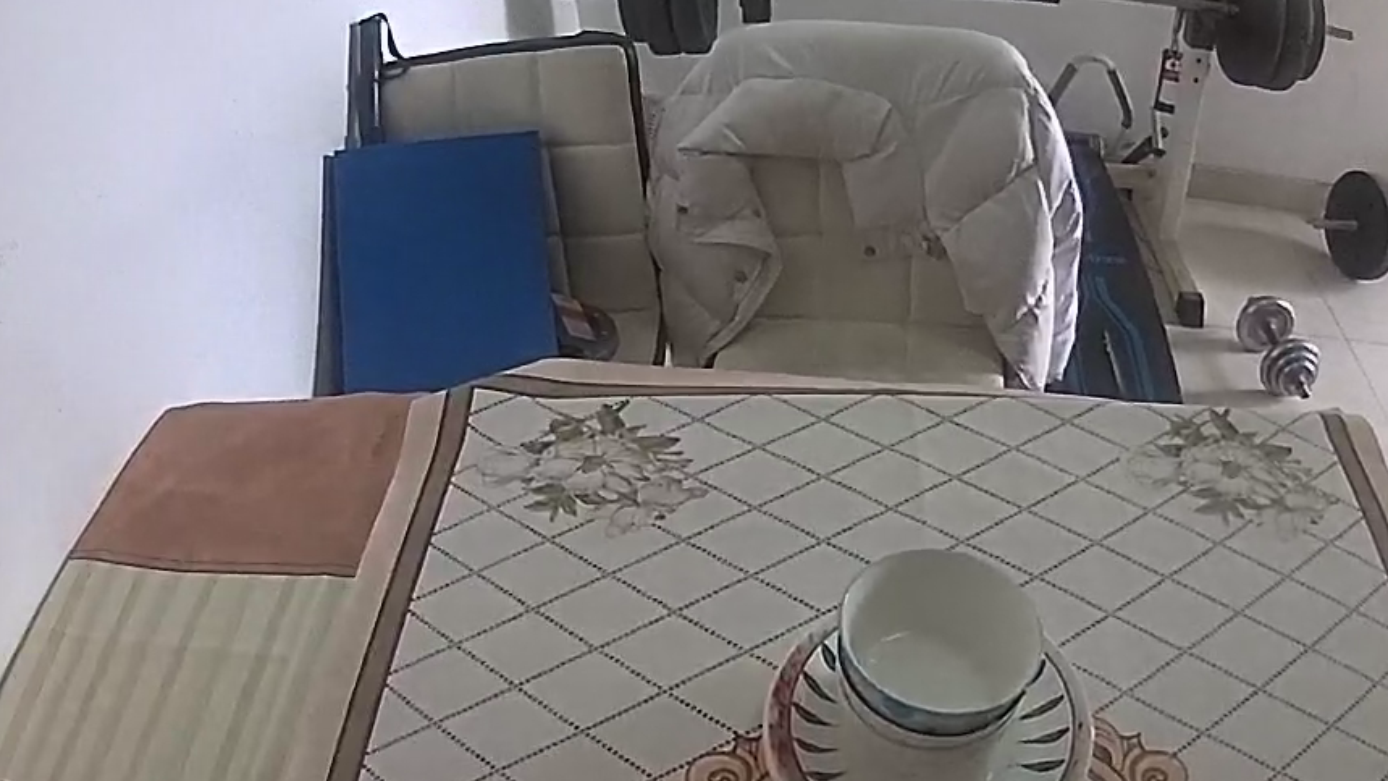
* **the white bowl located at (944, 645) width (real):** 118 mm
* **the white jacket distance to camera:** 1172 mm
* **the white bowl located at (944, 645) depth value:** 570 mm
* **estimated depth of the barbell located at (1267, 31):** 1610 mm
